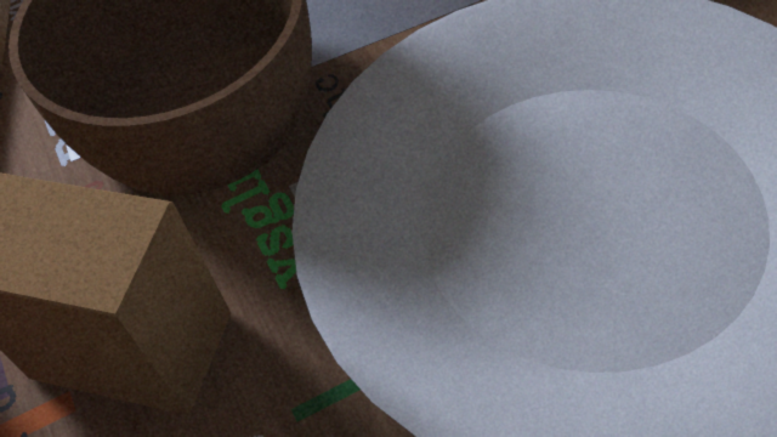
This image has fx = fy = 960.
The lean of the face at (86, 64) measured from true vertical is 16 degrees.
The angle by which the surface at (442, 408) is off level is 19 degrees.
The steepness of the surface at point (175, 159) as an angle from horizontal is 84 degrees.
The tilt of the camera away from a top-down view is 35 degrees.
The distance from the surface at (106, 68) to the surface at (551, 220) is 24.0 cm.
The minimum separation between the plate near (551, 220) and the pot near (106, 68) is 1.4 cm.
